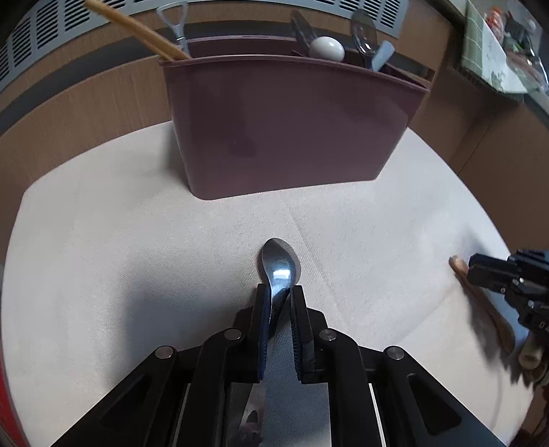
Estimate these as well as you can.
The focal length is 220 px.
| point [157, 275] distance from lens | 12.4 cm. |
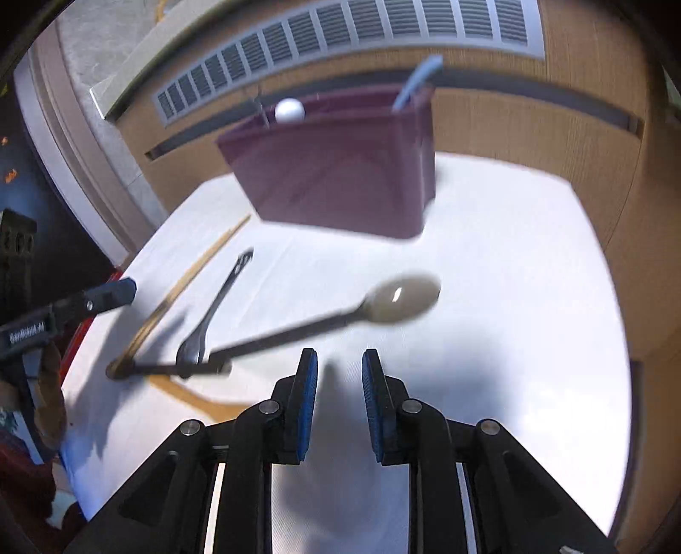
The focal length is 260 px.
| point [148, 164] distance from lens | 46.6 cm. |
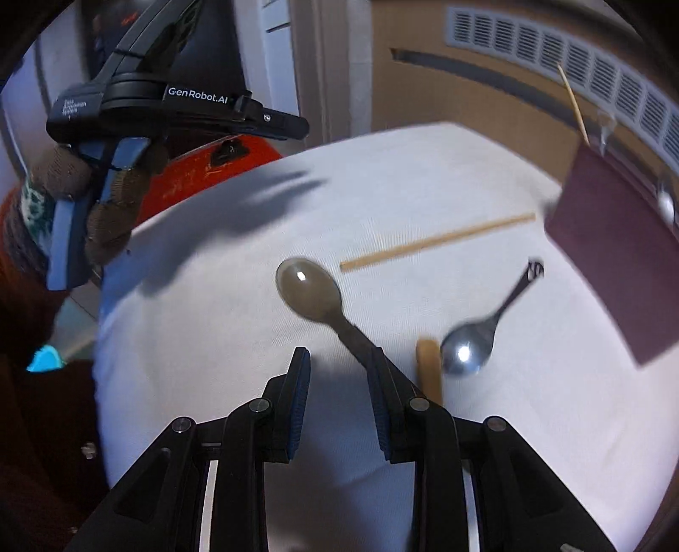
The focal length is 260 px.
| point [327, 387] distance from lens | 12.6 cm. |
